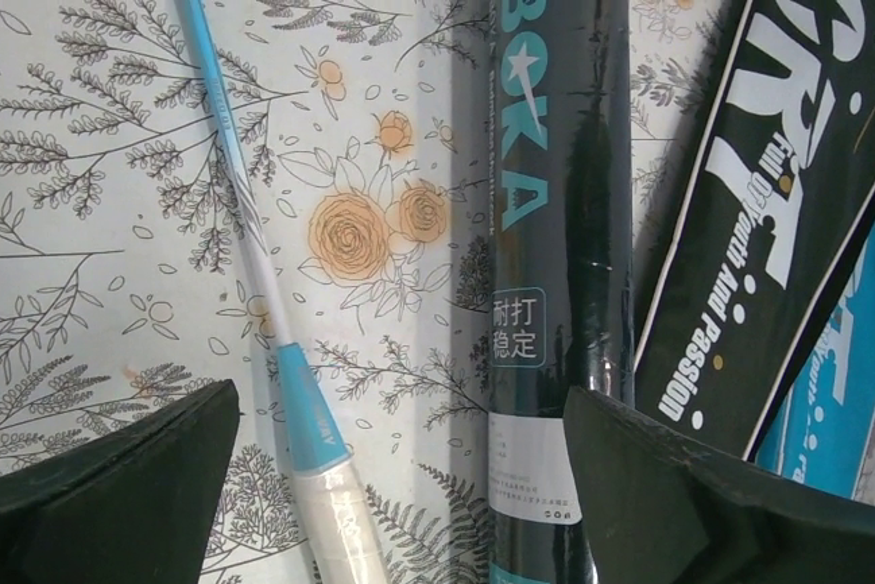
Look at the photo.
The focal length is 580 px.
Q: If the photo were a map with north at the top, would the white-wrapped racket handle at pixel (336, 518) be south of the black tube at pixel (558, 95)?
A: yes
Q: Would pushing the white-wrapped racket handle at pixel (336, 518) toward the black tube at pixel (558, 95) send it rightward in this image?
A: yes
Q: In the camera image, which one lacks the other on its left side: the black tube at pixel (558, 95) or the white-wrapped racket handle at pixel (336, 518)?
A: the white-wrapped racket handle
Q: If a horizontal line sweeps up the photo from its bottom edge, which would it touch first, the black tube at pixel (558, 95) or the white-wrapped racket handle at pixel (336, 518)?
A: the white-wrapped racket handle
